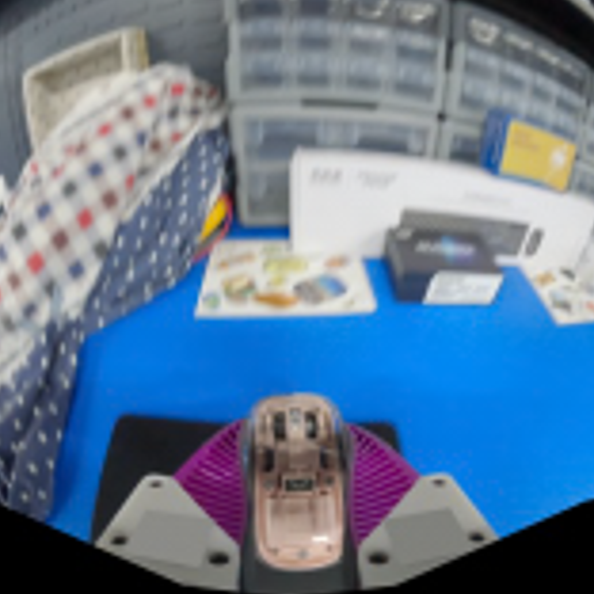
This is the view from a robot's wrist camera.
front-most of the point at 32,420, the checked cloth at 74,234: The point at 32,420.
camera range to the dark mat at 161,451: 0.254 m.
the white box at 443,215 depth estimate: 0.414 m.
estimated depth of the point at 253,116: 0.393 m.
